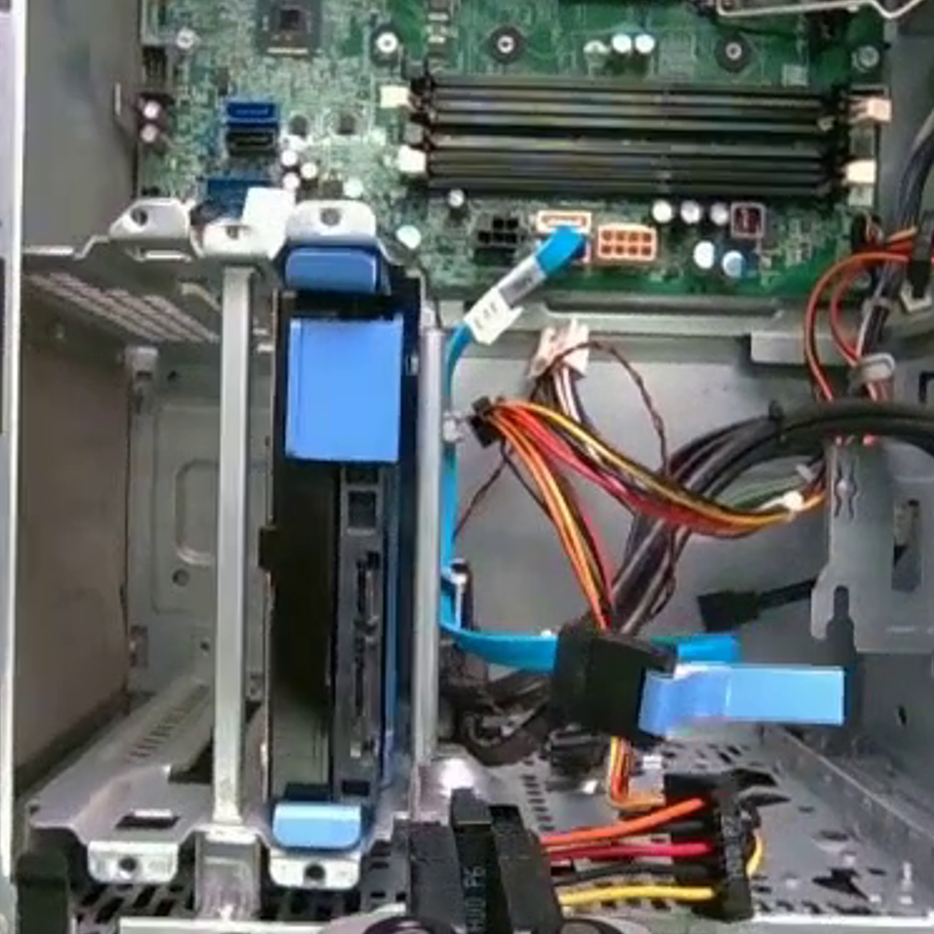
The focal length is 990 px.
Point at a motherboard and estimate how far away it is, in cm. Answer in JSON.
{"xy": [479, 56], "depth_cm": 33.0}
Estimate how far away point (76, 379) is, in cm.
28.7
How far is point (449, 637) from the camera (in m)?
0.251
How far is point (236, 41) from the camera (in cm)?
33.0
